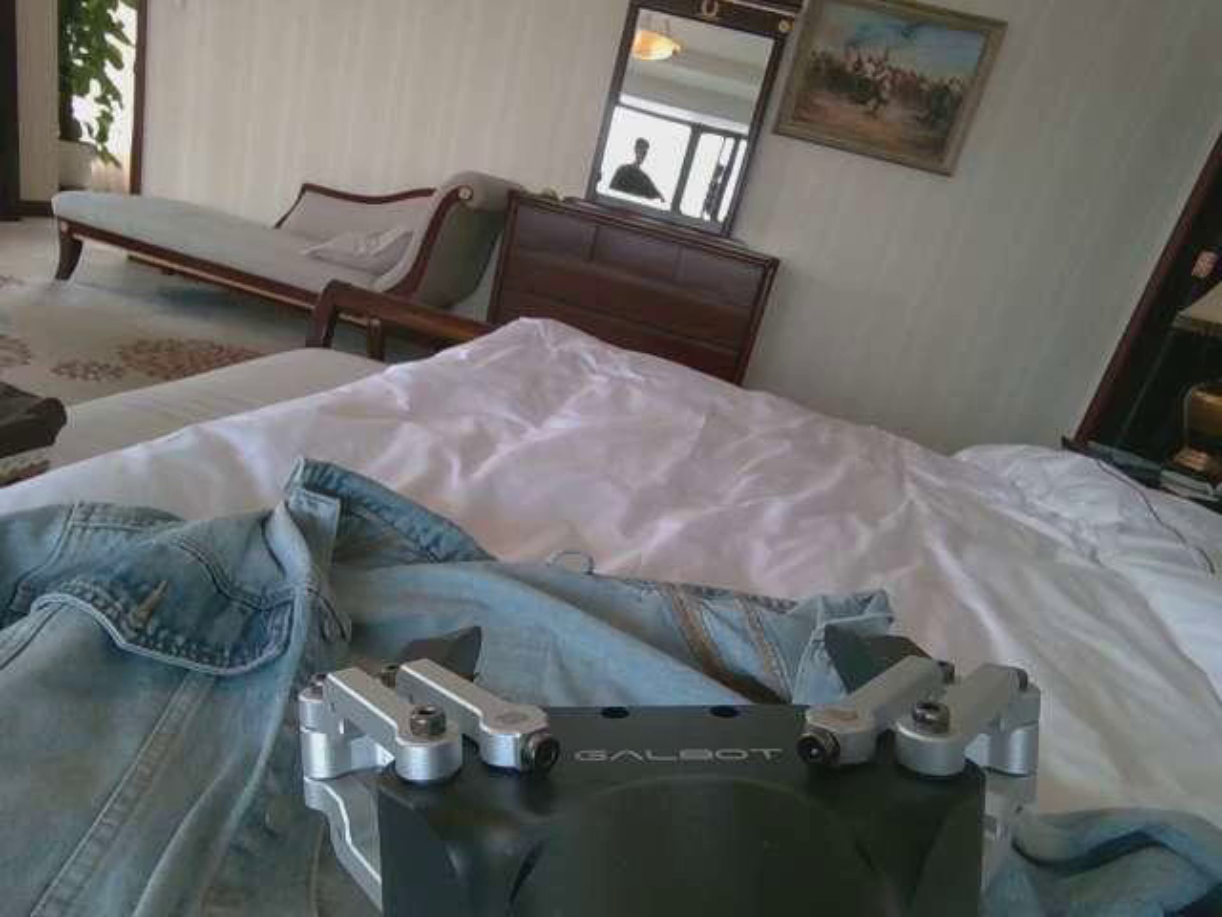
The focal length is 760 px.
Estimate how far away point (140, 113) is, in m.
3.758
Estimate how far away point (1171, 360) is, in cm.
314.7
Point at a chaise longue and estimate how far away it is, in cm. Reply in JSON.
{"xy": [443, 230], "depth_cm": 298.2}
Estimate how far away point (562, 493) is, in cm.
83.4
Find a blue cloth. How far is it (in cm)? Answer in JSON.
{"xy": [163, 639], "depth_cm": 39.6}
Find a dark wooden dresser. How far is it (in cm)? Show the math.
Pixel: (676, 295)
Endpoints: (501, 253), (761, 316)
Span in pixels = √((761 − 501)² + (316 − 253)²) = 268 px
Actual span ≈ 112.6 cm
Depth = focal length × actual span ÷ span in pixels = 760 × 112.6 ÷ 268 = 319.3 cm
